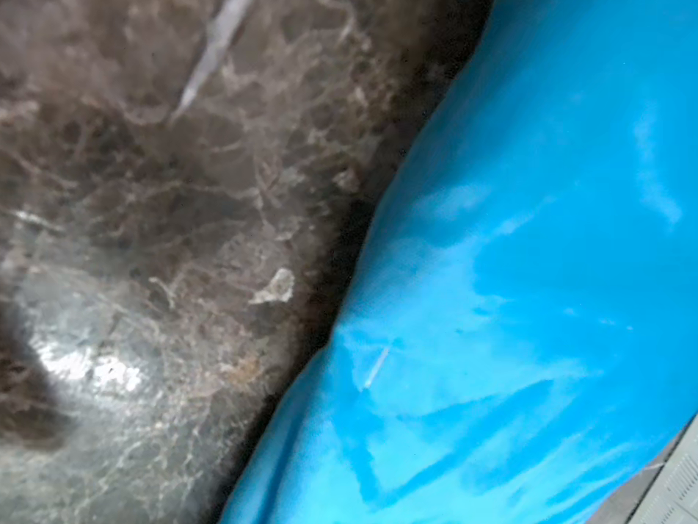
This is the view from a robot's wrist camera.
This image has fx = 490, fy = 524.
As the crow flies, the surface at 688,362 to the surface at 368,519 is 12.1 cm.
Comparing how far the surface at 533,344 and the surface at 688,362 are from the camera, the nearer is the surface at 533,344.
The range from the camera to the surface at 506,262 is 11.7 cm.
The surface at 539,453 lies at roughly 18.6 cm from the camera.
